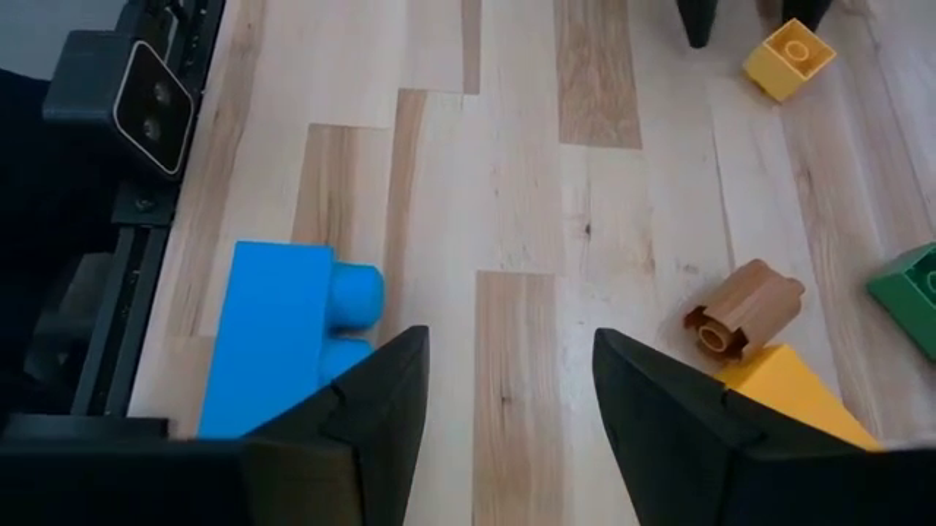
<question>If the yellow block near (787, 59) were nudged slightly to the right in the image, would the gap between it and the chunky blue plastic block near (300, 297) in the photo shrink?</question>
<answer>No.</answer>
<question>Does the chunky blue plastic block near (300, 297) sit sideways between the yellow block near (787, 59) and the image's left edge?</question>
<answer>Yes.</answer>
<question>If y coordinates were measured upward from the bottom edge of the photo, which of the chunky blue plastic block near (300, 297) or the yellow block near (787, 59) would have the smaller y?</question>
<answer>The chunky blue plastic block.</answer>
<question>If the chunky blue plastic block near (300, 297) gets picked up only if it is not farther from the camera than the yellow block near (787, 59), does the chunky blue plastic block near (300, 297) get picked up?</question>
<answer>Yes.</answer>
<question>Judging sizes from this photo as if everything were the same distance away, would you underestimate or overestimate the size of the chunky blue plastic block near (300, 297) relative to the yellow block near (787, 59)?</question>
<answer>Overestimate.</answer>
